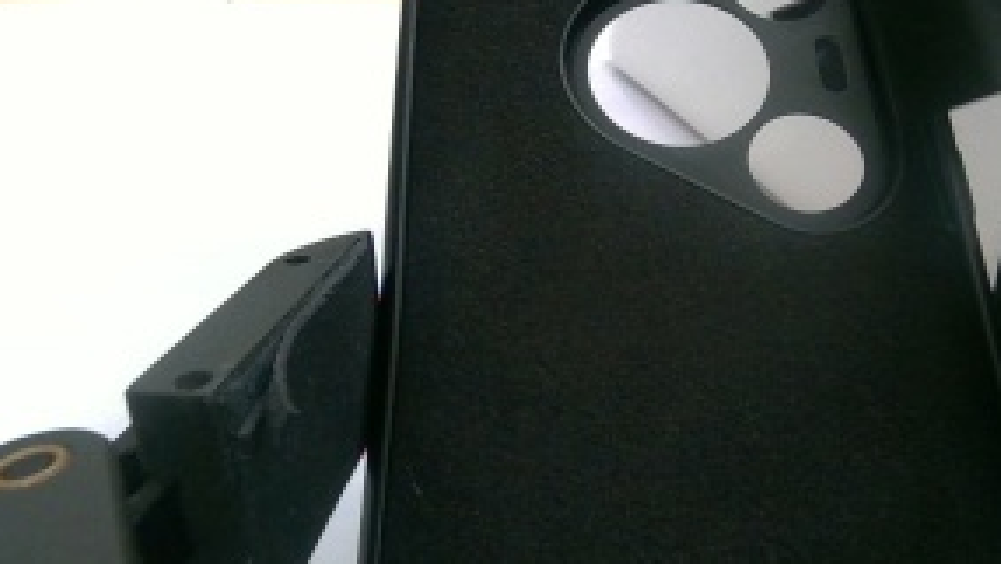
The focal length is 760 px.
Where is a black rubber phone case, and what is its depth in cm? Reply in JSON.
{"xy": [705, 488], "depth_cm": 8.6}
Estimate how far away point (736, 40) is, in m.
0.313
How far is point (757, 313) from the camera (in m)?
0.094
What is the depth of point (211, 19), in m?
0.327
